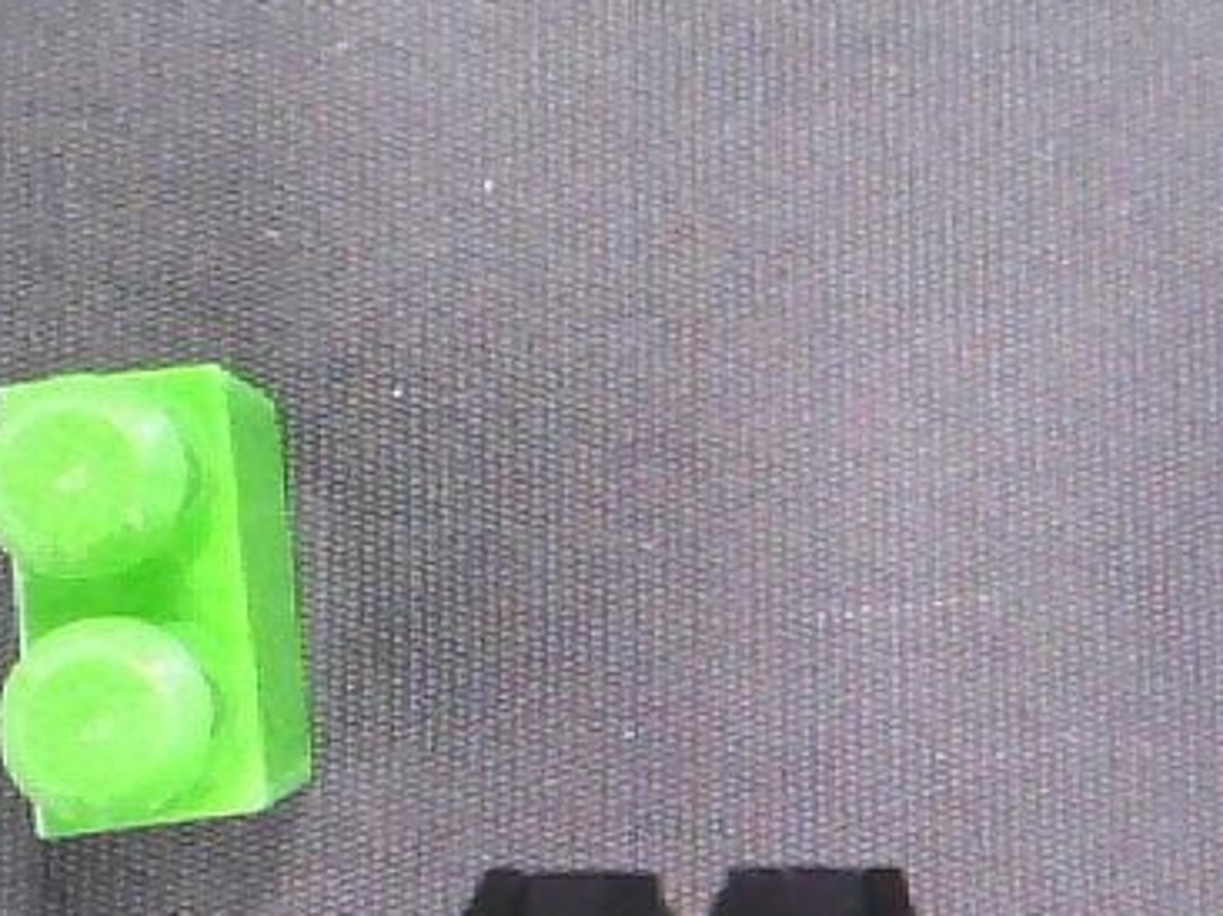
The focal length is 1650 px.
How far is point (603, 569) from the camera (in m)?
0.256
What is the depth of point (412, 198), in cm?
25.7
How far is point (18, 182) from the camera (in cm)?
25.5
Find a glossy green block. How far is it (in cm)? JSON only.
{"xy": [125, 486], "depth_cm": 20.9}
